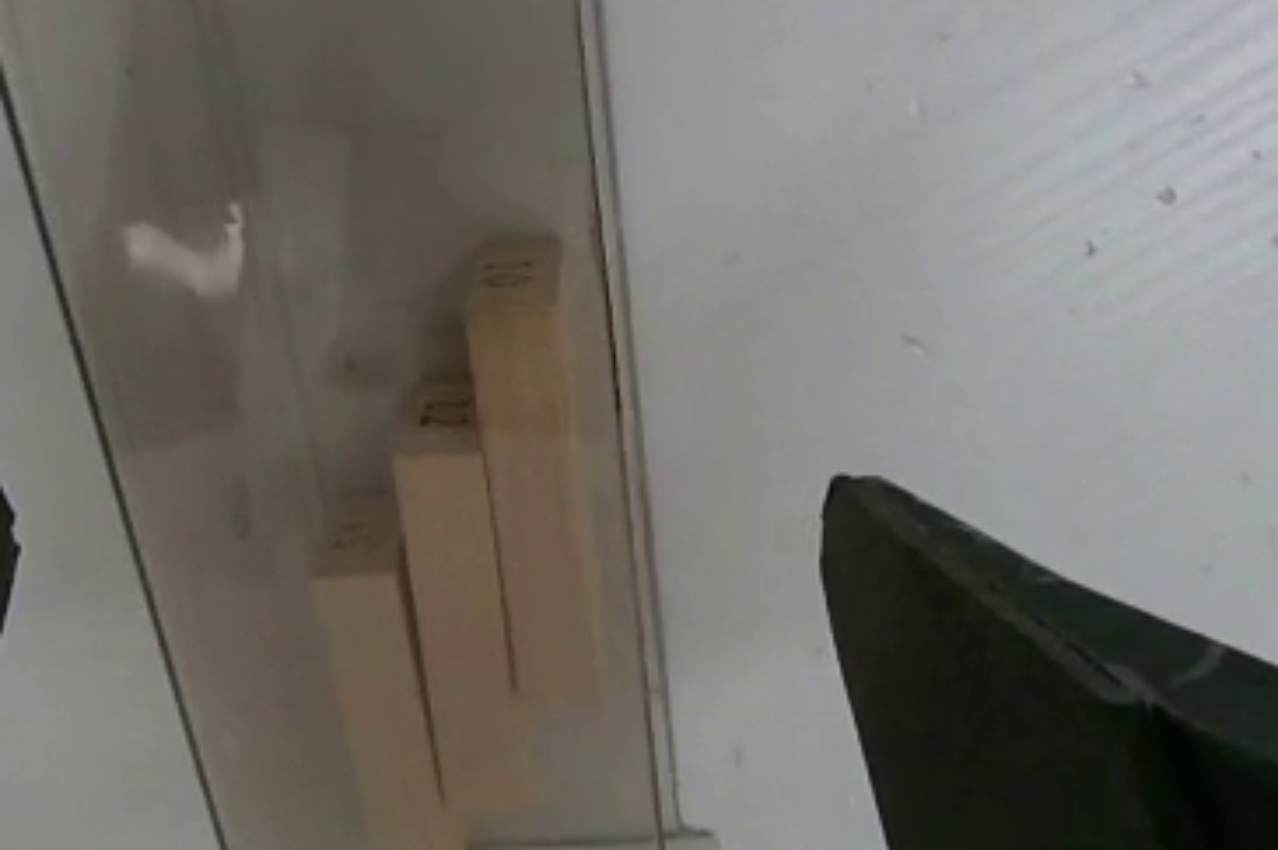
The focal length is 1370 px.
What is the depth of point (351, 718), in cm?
24.2
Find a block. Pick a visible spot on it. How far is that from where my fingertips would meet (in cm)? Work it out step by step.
Where the fingertips would meet: at (404, 508), depth ≈ 14.9 cm
Block: at (435, 452), depth ≈ 21.4 cm
Ahead = object depth − fingertip depth = 21.4 − 14.9 = 6.5 cm
Right of the fingertips ≈ 0.2 cm
Down from the fingertips ≈ -0.2 cm
Distance = √(ahead² + right² + down²) = √(6.5² + 0.2² + (-0.2)²) = 6.5 cm
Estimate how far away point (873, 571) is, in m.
0.131
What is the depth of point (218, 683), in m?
0.268
